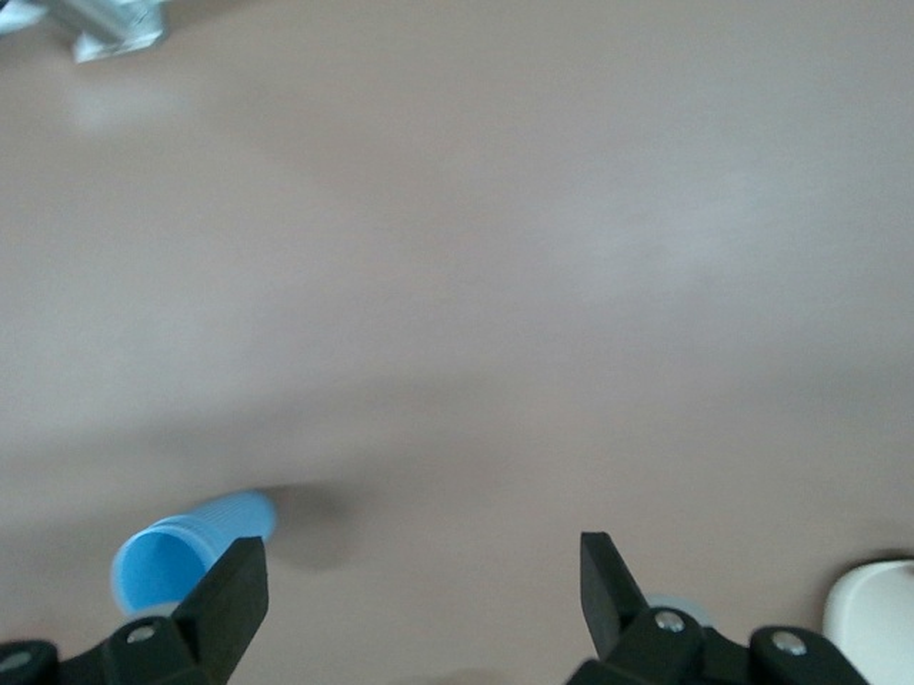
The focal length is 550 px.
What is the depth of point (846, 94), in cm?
45.8
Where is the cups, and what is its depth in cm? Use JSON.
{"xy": [177, 550], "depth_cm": 45.2}
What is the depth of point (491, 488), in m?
0.51
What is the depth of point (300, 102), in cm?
50.4
